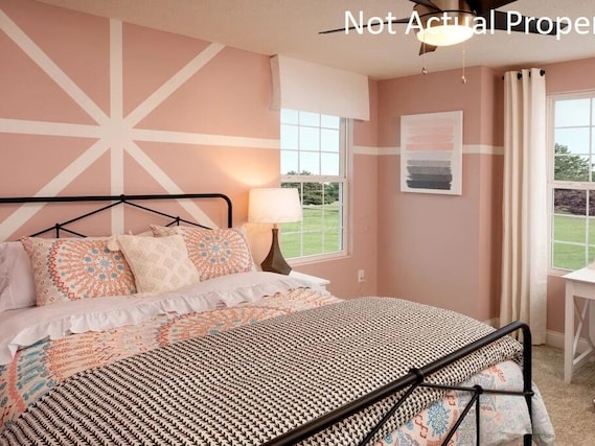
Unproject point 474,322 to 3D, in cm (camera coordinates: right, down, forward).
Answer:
(78, 44, 216)

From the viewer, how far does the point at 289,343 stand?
181 centimetres

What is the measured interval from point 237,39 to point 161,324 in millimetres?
2144

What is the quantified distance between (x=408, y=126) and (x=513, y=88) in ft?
3.19

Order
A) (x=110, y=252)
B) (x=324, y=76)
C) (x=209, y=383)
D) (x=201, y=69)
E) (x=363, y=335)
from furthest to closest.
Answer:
(x=324, y=76) > (x=201, y=69) > (x=110, y=252) > (x=363, y=335) > (x=209, y=383)

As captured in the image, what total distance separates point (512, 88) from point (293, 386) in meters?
3.57

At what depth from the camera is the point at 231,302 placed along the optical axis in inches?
102

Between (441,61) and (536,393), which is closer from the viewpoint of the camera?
(536,393)

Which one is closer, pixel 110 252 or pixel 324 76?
pixel 110 252

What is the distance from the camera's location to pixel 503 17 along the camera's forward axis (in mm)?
2050

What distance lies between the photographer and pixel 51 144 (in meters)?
2.89

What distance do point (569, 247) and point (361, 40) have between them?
2465 millimetres

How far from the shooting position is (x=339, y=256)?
4664 mm

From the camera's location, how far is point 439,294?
454 cm

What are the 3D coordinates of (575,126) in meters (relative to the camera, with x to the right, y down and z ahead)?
(2.30, -0.79, 4.02)

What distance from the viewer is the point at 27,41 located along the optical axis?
2.77 meters

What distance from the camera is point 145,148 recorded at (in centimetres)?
328

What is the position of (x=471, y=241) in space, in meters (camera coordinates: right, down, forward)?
(1.53, 0.17, 4.29)

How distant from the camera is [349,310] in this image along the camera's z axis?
2.24m

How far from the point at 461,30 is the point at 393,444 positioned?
1519 millimetres

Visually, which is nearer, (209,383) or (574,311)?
(209,383)

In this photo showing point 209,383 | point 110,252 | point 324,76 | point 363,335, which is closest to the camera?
point 209,383

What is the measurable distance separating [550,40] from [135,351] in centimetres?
331
